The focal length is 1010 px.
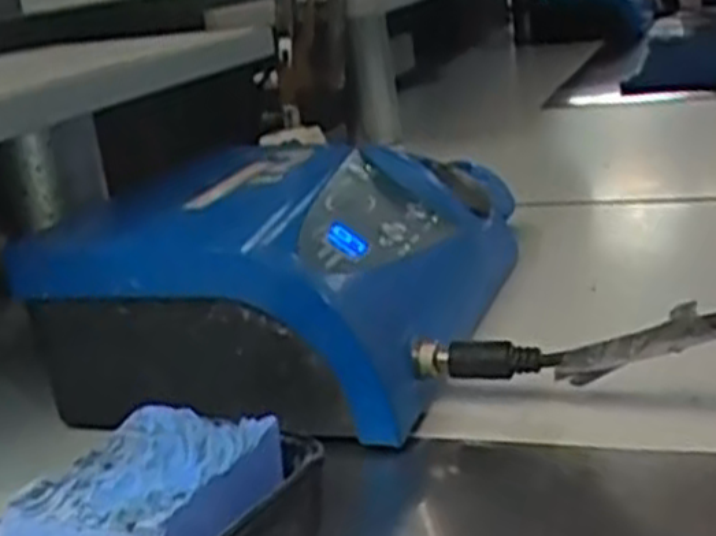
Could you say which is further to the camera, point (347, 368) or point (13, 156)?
point (13, 156)

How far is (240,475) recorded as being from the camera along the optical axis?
288 millimetres

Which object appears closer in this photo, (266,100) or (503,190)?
(503,190)

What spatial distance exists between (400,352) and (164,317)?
0.090 m

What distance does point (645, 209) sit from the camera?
2.100 feet

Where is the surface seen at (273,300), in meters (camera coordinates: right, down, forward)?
(-0.030, 0.011, 0.363)

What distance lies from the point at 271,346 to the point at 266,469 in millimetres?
83

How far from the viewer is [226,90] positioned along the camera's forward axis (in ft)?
2.543

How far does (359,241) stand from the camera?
16.19 inches

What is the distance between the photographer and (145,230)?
1.359 ft

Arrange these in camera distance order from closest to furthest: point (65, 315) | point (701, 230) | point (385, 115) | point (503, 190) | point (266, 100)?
1. point (65, 315)
2. point (503, 190)
3. point (701, 230)
4. point (266, 100)
5. point (385, 115)

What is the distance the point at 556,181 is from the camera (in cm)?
102.6

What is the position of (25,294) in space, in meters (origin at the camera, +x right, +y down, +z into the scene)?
(-0.129, 0.010, 0.402)

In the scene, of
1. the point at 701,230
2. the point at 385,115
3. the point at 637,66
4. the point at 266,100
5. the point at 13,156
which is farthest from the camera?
the point at 637,66

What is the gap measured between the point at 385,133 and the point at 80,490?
0.677 m

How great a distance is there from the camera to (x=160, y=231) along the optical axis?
410 millimetres

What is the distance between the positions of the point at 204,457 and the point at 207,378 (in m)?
0.085

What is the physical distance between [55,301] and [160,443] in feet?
0.348

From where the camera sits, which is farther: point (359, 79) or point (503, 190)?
point (359, 79)

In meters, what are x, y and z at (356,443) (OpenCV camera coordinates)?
(0.000, 0.065, 0.373)

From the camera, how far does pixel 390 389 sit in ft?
1.228

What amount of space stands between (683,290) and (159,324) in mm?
460

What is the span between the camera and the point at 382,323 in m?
0.384
